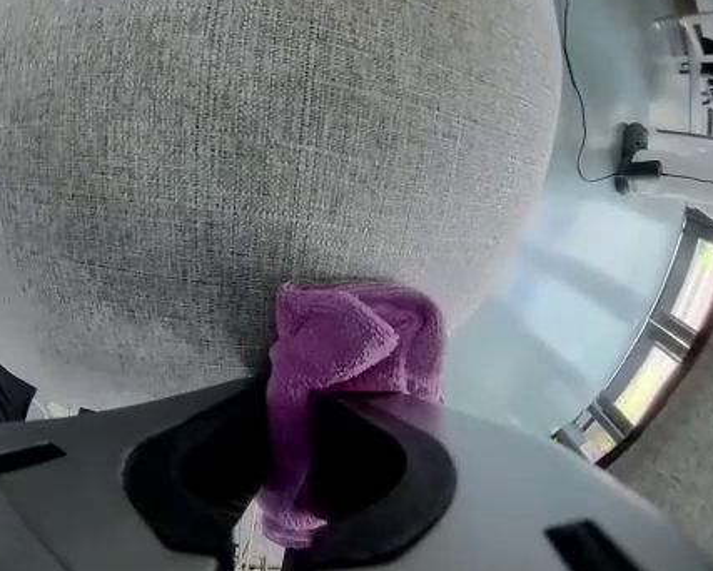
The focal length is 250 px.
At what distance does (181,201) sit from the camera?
3.41 inches

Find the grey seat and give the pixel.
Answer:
[229, 80]

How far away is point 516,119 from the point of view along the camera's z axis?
120 millimetres

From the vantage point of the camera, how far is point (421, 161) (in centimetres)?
11.3

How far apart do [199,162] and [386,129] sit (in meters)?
0.084

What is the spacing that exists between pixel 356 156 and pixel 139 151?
0.317 ft

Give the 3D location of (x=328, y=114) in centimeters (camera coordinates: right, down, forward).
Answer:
(-0.9, -7.2, 9.2)

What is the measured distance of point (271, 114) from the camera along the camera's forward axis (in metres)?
0.085

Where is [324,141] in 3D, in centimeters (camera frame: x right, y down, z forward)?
(-1.1, -6.1, 9.6)

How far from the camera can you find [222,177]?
89 mm

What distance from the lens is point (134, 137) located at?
0.068 m

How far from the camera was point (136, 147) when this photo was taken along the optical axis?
7.0 cm

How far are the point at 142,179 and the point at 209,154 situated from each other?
0.109 ft

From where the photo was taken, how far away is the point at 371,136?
10.1 centimetres

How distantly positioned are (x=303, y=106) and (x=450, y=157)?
75mm
